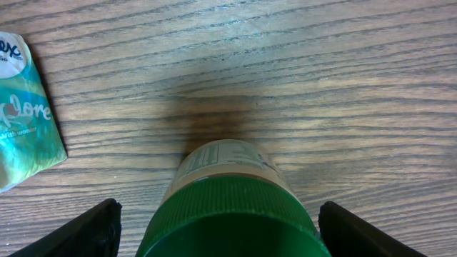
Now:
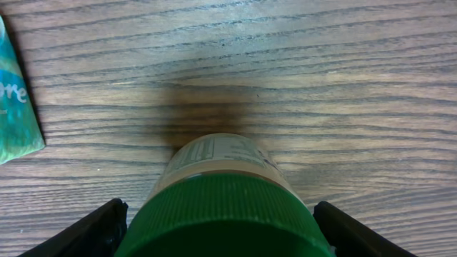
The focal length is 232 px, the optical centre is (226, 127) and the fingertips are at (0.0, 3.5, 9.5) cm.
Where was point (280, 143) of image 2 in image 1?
[280, 146]
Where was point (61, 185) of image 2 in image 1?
[82, 192]
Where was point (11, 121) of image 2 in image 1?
[39, 136]
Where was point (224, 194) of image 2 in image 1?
[227, 192]
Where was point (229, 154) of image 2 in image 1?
[232, 159]
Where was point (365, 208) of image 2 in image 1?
[362, 203]
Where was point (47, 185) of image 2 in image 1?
[70, 193]
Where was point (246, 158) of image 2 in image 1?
[247, 162]
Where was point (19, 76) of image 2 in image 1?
[44, 96]
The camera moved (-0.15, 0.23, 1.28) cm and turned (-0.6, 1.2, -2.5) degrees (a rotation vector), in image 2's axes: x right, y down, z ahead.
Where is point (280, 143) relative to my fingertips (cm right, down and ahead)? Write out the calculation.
Same point in image 1: (280, 146)
Lens distortion: small
Without the rotation = (280, 146) rotated by (0.6, -1.2, 2.5) degrees = (274, 146)
Parallax in x = 274 − 280 = -6 px, too small to triangulate
Estimated depth ≈ 13.4 cm
Right of the camera = (x − centre x) × depth / focal length = (280 − 226) × 13.4 / 232 = 3.1 cm
Down from the camera = (y − centre y) × depth / focal length = (143 − 127) × 13.4 / 232 = 0.9 cm
From the fingertips = (right, down, depth) − fingertips = (3.1, 0.9, 13.4) − (0.0, 3.5, 9.5) = (3.1, -2.6, 3.9) cm
Between the fingers? no
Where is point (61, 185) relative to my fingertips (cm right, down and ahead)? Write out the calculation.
Same point in image 1: (82, 192)
Lens distortion: small
Without the rotation = (82, 192) rotated by (0.6, -1.2, 2.5) degrees = (73, 184)
Parallax in x = 73 − 61 = 12 px
Pixels from centre = 73 − 226 = -153 px
Depth = (focal length × move right − pixels from centre × move ahead) / parallax = (232 × (-0.15) − (-153) × 1.28) / 12 = (-34.8 − (-195.84)) / 12 = 161.04 / 12 = 13.4 cm
Right of the camera = (x − centre x) × depth / focal length = (61 − 226) × 13.4 / 232 = -9.5 cm
Down from the camera = (y − centre y) × depth / focal length = (185 − 127) × 13.4 / 232 = 3.4 cm
From the fingertips = (right, down, depth) − fingertips = (-9.5, 3.4, 13.4) − (0.0, 3.5, 9.5) = (-9.5, -0.1, 3.9) cm
Between the fingers? no
